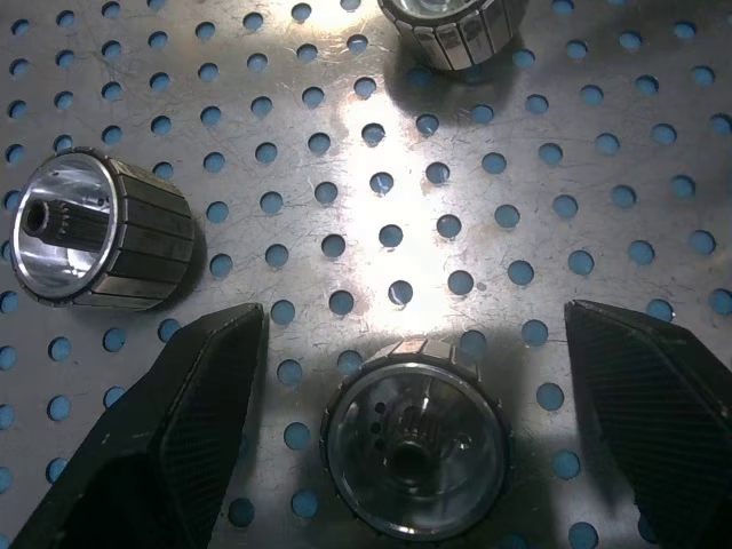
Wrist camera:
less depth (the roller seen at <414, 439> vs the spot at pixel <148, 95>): roller seen at <414, 439>
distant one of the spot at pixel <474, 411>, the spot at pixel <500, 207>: spot at pixel <500, 207>
